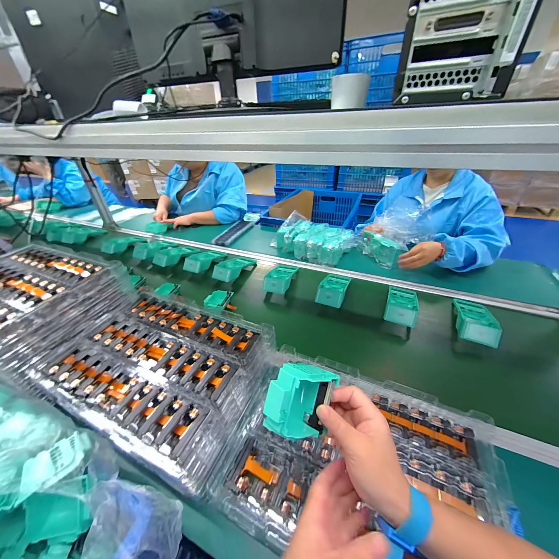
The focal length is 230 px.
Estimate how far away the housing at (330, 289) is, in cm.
77.0
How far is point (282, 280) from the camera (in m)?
0.823
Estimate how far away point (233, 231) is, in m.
1.208
